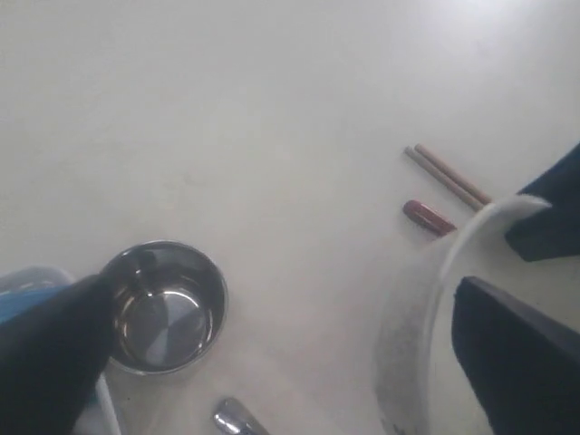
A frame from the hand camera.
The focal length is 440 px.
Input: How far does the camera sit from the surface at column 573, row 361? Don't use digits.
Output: Eight centimetres
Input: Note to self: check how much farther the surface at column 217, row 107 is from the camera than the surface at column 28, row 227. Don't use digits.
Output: Seven centimetres
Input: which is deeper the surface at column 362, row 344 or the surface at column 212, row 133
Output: The surface at column 212, row 133
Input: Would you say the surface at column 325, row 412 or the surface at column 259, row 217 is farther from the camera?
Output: The surface at column 259, row 217
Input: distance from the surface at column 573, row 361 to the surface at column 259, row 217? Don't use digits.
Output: Twenty-eight centimetres
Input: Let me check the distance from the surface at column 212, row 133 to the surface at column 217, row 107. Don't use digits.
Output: Three centimetres
